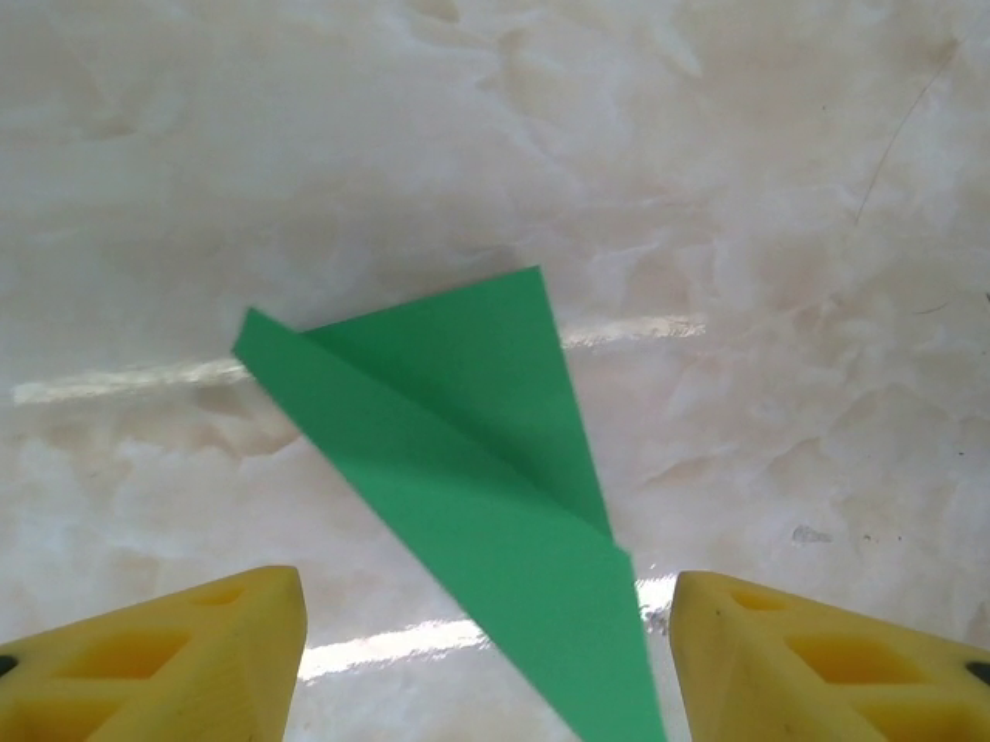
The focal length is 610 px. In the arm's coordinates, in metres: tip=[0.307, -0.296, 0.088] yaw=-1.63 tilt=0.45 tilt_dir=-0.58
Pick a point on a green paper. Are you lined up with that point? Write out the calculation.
Green paper: pixel (438, 402)
Where the gripper would land: (426, 487)
Error right in the image ≈ 0.004 m
Error up in the image ≈ 0.023 m
Image right, in the arm's axes = (cos(yaw), sin(yaw)) = (cos(-1.63), sin(-1.63)) = (-0.059, -0.998)
Image up, in the arm's axes = (-sin(yaw), cos(yaw)) = (0.998, -0.059)
Move = error right × image right + error up × image up = 0.004 × (-0.059, -0.998) + 0.023 × (0.998, -0.059) = (0.023, -0.005) m
Target = tip + move = (0.307, -0.296) + (0.023, -0.005) = (0.330, -0.301) m
Distance to move = √(0.023² + (-0.005)²) = 0.024 m
Lined up (within 0.02 m)? 0.024 ≥ 0.02, so no
